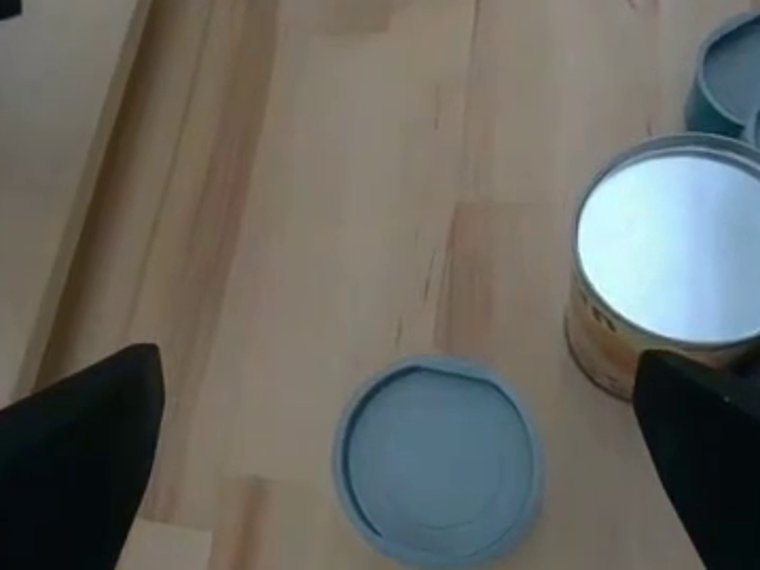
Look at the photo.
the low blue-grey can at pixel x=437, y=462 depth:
22cm.
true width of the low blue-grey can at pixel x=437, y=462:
6cm.
